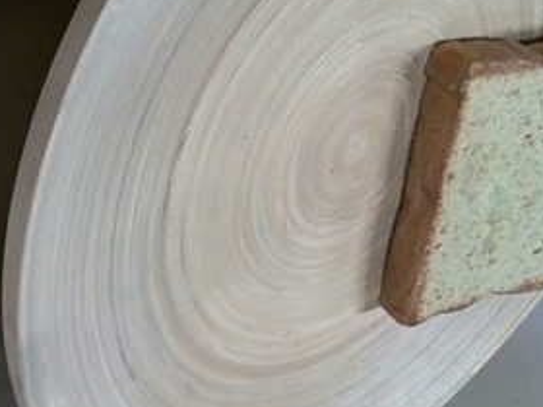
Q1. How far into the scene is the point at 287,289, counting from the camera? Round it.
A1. about 29 cm

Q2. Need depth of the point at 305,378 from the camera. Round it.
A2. about 32 cm

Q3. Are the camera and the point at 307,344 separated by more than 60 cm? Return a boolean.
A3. false

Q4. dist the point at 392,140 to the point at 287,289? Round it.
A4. about 7 cm

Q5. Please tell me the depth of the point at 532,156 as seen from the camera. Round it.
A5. about 31 cm

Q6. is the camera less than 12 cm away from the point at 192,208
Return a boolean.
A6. false

